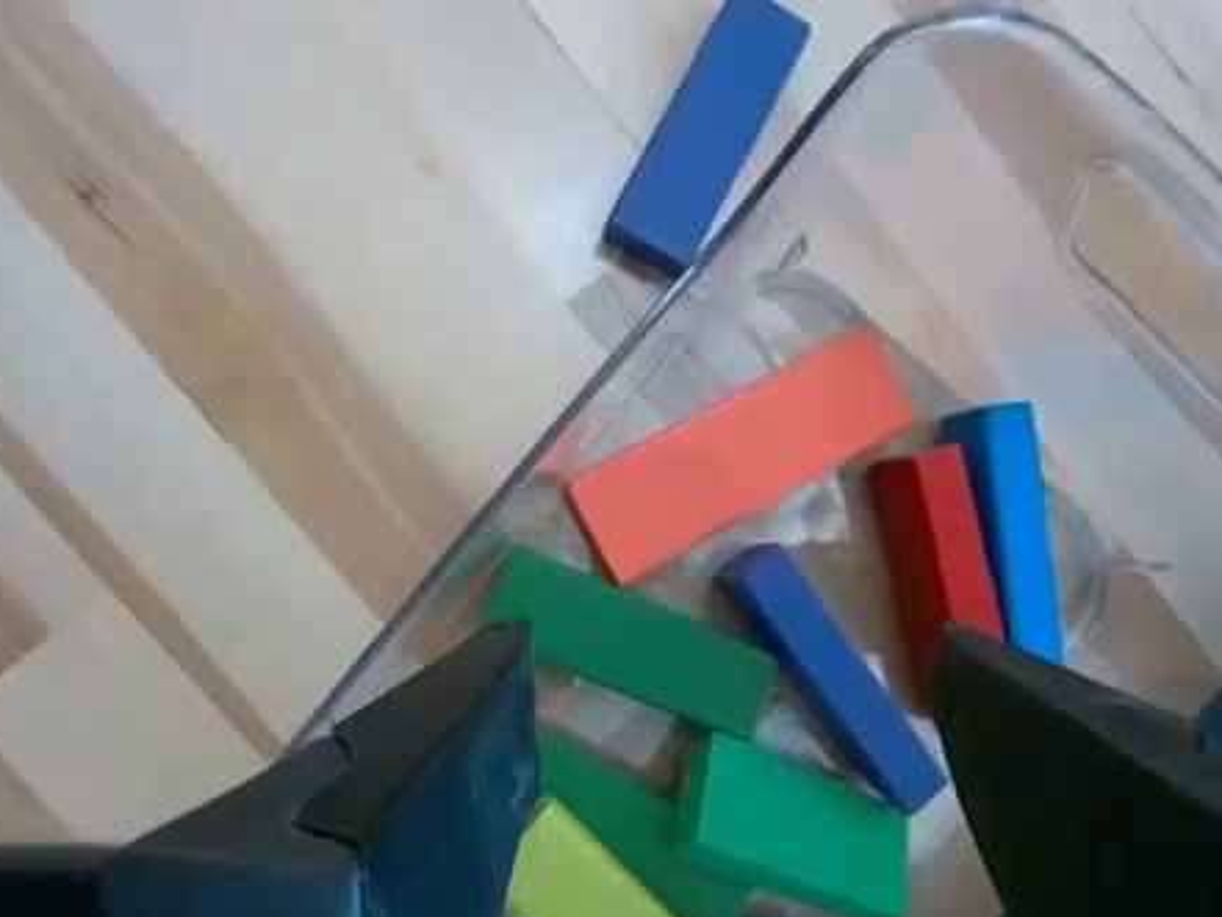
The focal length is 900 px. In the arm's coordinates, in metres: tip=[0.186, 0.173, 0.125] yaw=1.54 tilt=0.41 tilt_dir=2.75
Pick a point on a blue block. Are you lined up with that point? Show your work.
Blue block: pixel (710, 126)
Where the gripper would land: (632, 590)
Gap right in the picture ≈ 0.020 m
Gap up in the picture ≈ 0.121 m
Picture right, in the arm's axes = (cos(yaw), sin(yaw)) = (cos(1.54), sin(1.54)) = (0.031, 1.000)
Picture up, in the arm's axes = (-sin(yaw), cos(yaw)) = (-1.000, 0.031)
Move = gap right × picture right + gap up × picture up = 0.020 × (0.031, 1.000) + 0.121 × (-1.000, 0.031) = (-0.120, 0.024) m
Goal = tip + move = (0.186, 0.173) + (-0.120, 0.024) = (0.066, 0.197) m
Distance to move = √((-0.120)² + 0.024²) = 0.122 m
Lined up (within 0.02 m)? 0.122 ≥ 0.02, so no
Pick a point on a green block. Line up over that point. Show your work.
Green block: pixel (619, 638)
Where the gripper would land: (632, 590)
Gap right in the picture ≈ -0.004 m
Gap up in the picture ≈ -0.012 m
Picture right, in the arm's axes = (cos(yaw), sin(yaw)) = (cos(1.54), sin(1.54)) = (0.031, 1.000)
Picture up, in the arm's axes = (-sin(yaw), cos(yaw)) = (-1.000, 0.031)
Move = gap right × picture right + gap up × picture up = -0.004 × (0.031, 1.000) + (-0.012) × (-1.000, 0.031) = (0.012, -0.004) m
Goal = tip + move = (0.186, 0.173) + (0.012, -0.004) = (0.198, 0.169) m
Distance to move = √(0.012² + (-0.004)²) = 0.013 m
Lined up before the move (within 0.02 m)? 0.013 < 0.02, so yes
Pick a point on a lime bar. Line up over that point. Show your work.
Lime bar: pixel (586, 910)
Where the gripper would land: (632, 590)
Gap right in the picture ≈ -0.012 m
Gap up in the picture ≈ -0.073 m
Picture right, in the arm's axes = (cos(yaw), sin(yaw)) = (cos(1.54), sin(1.54)) = (0.031, 1.000)
Picture up, in the arm's axes = (-sin(yaw), cos(yaw)) = (-1.000, 0.031)
Move = gap right × picture right + gap up × picture up = -0.012 × (0.031, 1.000) + (-0.073) × (-1.000, 0.031) = (0.073, -0.014) m
Goal = tip + move = (0.186, 0.173) + (0.073, -0.014) = (0.259, 0.159) m
Distance to move = √(0.073² + (-0.014)²) = 0.074 m
Lined up before the move (within 0.02 m)? 0.074 ≥ 0.02, so no
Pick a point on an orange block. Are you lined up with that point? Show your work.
Orange block: pixel (716, 466)
Where the gripper would land: (632, 590)
Gap right in the picture ≈ 0.021 m
Gap up in the picture ≈ 0.031 m
Picture right, in the arm's axes = (cos(yaw), sin(yaw)) = (cos(1.54), sin(1.54)) = (0.031, 1.000)
Picture up, in the arm's axes = (-sin(yaw), cos(yaw)) = (-1.000, 0.031)
Move = gap right × picture right + gap up × picture up = 0.021 × (0.031, 1.000) + 0.031 × (-1.000, 0.031) = (-0.030, 0.022) m
Goal = tip + move = (0.186, 0.173) + (-0.030, 0.022) = (0.156, 0.195) m
Distance to move = √((-0.030)² + 0.022²) = 0.037 m
Lined up (within 0.02 m)? 0.037 ≥ 0.02, so no
